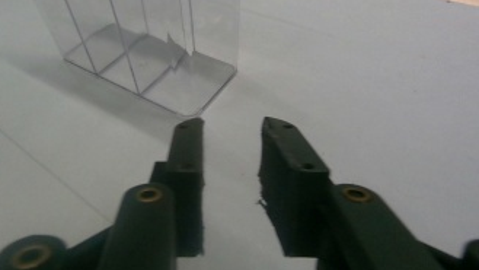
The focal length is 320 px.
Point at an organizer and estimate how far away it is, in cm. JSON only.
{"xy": [140, 9], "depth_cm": 16.3}
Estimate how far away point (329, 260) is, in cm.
7.0
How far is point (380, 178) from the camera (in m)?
0.163
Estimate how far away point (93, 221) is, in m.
0.159
